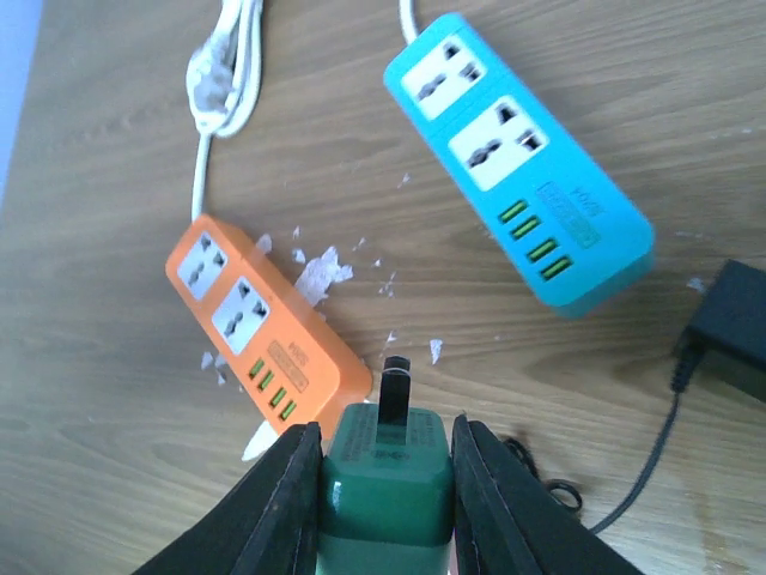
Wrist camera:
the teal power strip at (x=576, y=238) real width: 49 mm
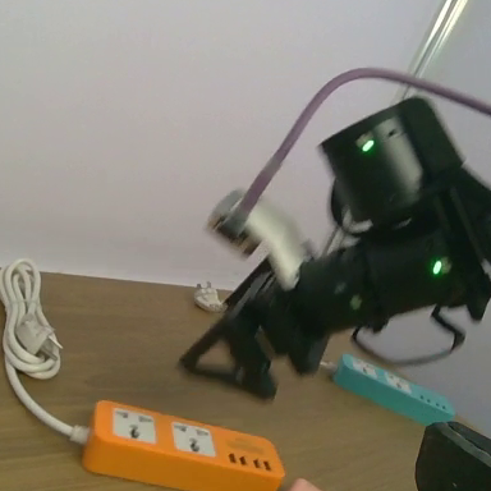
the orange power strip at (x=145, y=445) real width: 52 mm
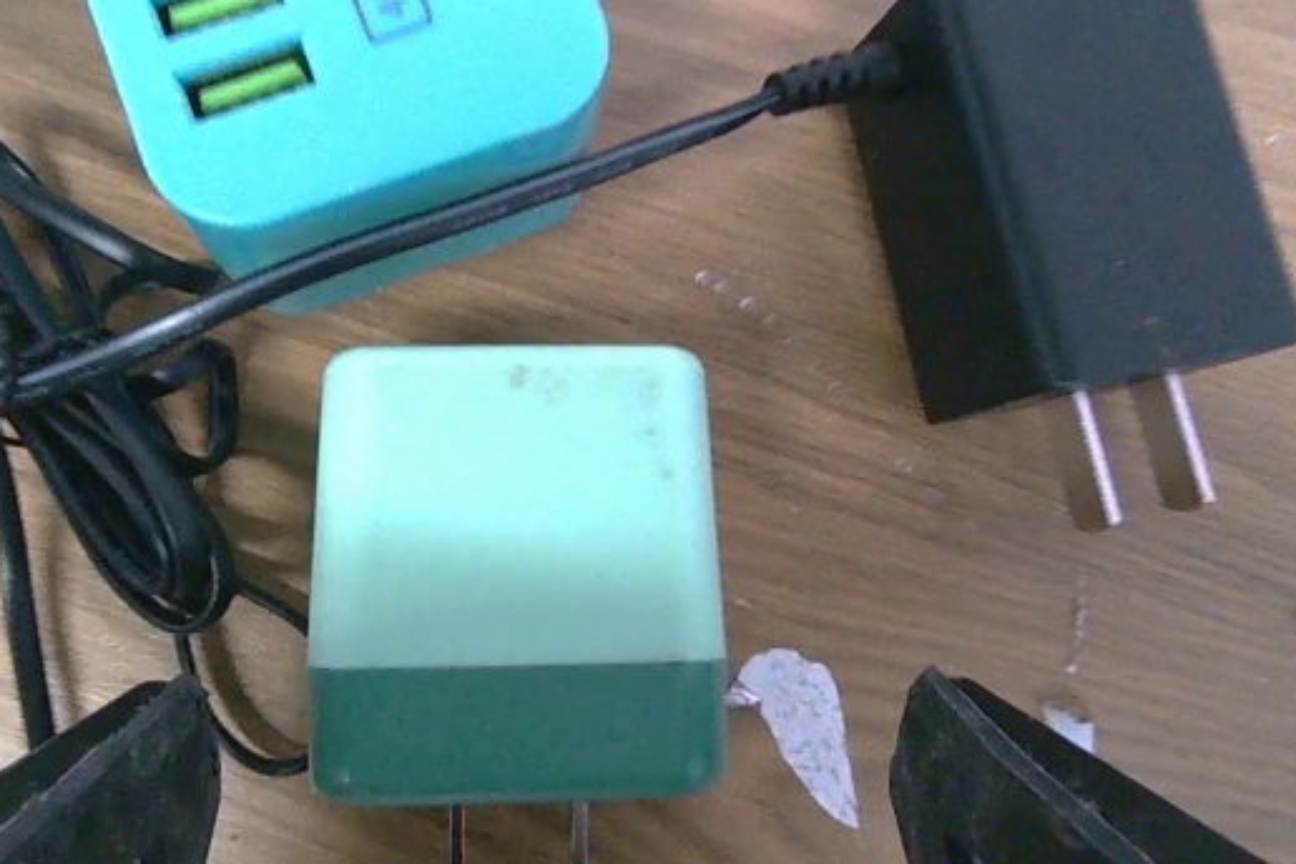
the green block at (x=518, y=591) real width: 39 mm
